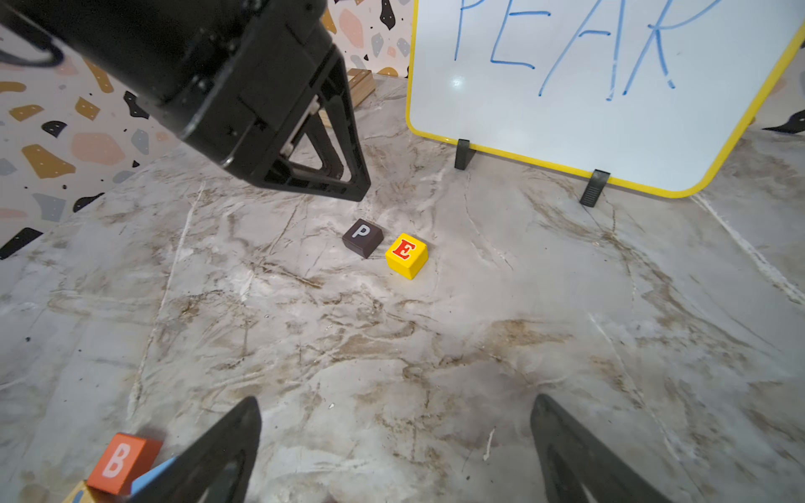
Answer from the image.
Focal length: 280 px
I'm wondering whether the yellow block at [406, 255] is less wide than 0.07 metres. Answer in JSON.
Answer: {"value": true}
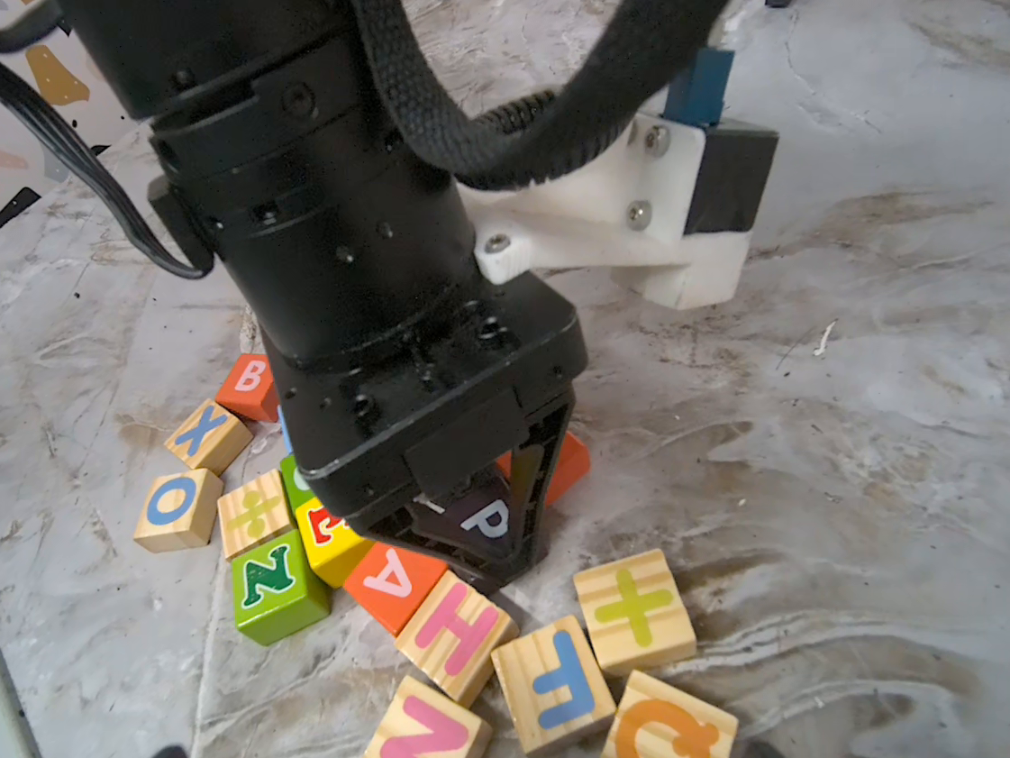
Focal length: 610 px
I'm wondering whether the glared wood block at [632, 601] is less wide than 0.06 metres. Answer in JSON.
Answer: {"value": true}
